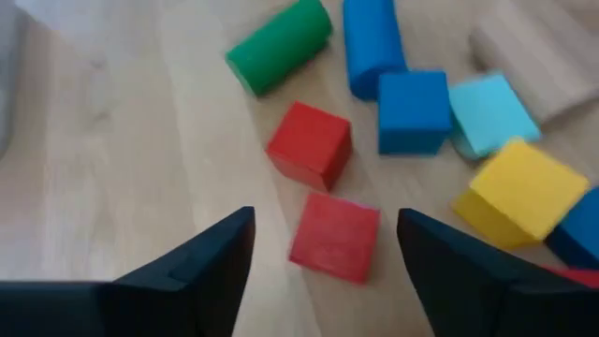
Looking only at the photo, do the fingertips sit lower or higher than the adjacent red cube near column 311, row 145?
lower
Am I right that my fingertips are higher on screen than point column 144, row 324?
yes
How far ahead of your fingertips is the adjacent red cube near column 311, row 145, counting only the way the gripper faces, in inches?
1.3 inches
